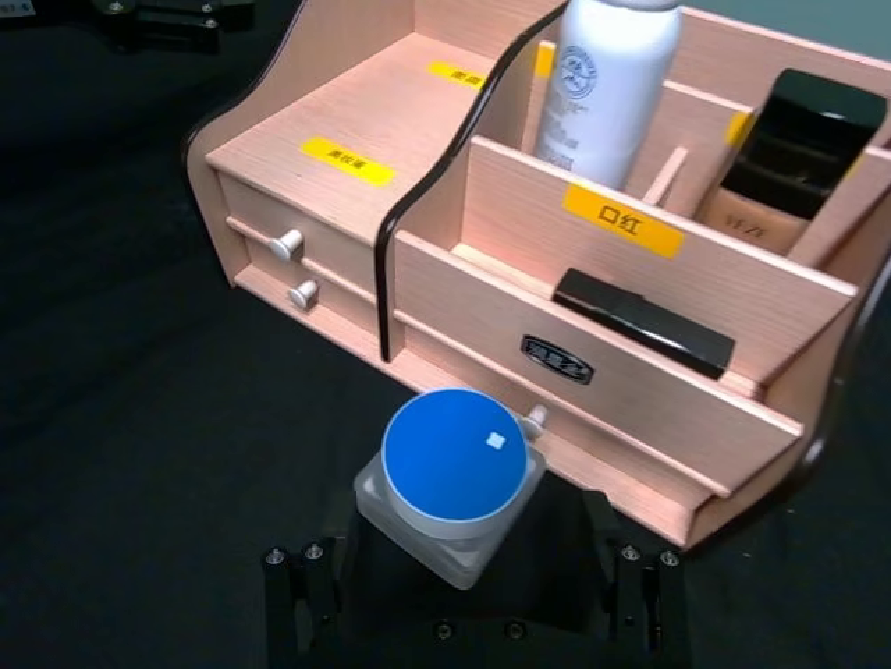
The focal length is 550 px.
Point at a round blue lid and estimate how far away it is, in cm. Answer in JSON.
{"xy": [451, 468], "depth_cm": 19.6}
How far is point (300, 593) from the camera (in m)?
0.13
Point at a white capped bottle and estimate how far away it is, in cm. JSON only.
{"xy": [606, 82], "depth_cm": 19.9}
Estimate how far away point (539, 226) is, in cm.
24.6
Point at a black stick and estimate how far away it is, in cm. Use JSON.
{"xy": [641, 322], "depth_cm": 23.0}
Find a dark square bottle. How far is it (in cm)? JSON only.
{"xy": [802, 138], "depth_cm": 19.3}
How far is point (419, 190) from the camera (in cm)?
22.6
